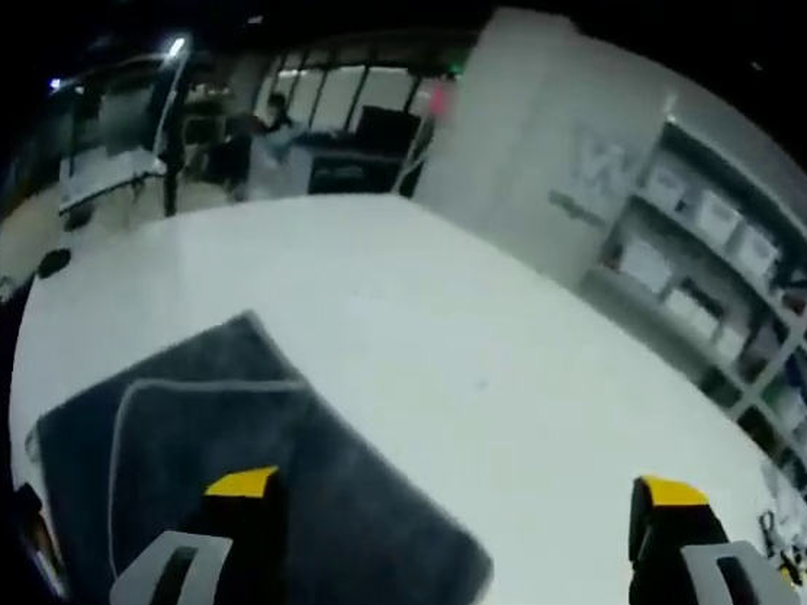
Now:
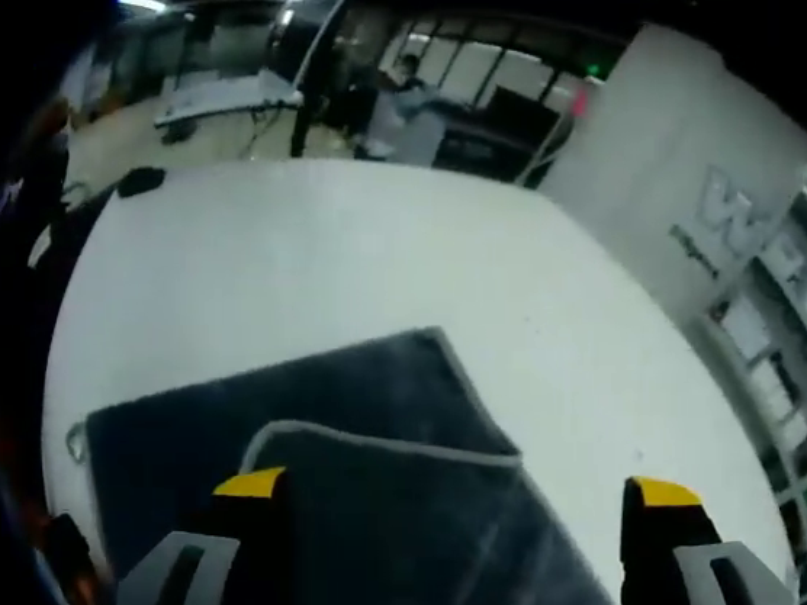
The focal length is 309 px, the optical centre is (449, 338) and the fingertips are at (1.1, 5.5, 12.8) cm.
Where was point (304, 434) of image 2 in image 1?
[153, 387]
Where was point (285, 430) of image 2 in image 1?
[141, 387]
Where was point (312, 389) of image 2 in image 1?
[165, 363]
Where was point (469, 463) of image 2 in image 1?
[263, 391]
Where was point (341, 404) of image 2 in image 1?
[182, 368]
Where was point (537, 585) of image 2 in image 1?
[335, 499]
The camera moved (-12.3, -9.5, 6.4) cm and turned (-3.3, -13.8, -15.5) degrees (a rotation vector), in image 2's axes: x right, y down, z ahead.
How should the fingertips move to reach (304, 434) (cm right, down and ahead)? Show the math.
Match in image 1: (153, 387)
Lens distortion: too large to triangulate
Depth ≈ 18.2 cm
Right of the camera ≈ -9.6 cm
Down from the camera ≈ 6.4 cm
Offset = (right, down, depth) - fingertips = (-9.6, 6.4, 18.2) - (1.1, 5.5, 12.8) = (-10.7, 0.9, 5.4) cm
Is that point where the fingertips would close? no
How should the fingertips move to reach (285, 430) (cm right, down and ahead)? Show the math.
Match in image 1: (141, 387)
Lens distortion: too large to triangulate
Depth ≈ 17.8 cm
Right of the camera ≈ -10.9 cm
Down from the camera ≈ 6.1 cm
Offset = (right, down, depth) - fingertips = (-10.9, 6.1, 17.8) - (1.1, 5.5, 12.8) = (-12.0, 0.6, 5.0) cm
Is that point where the fingertips would close? no
